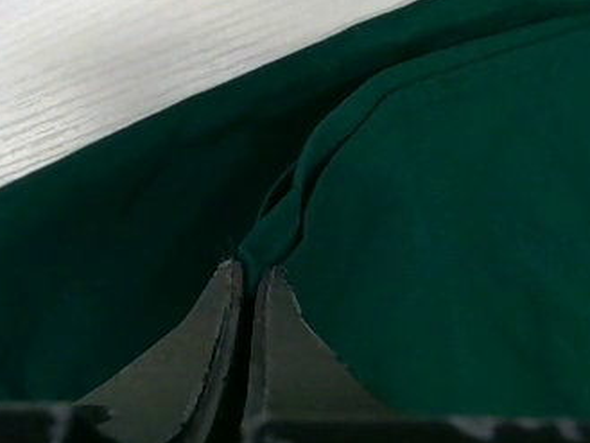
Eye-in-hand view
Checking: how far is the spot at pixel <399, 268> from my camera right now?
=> 261 millimetres
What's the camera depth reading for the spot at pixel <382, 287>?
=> 261 millimetres
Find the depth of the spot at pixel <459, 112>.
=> 262 millimetres
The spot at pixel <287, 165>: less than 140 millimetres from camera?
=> No
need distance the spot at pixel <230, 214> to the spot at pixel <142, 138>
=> 40 millimetres
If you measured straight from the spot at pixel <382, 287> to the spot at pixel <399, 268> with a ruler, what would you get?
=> 9 millimetres
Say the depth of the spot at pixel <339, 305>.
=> 259 millimetres
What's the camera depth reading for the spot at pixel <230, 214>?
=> 251 millimetres
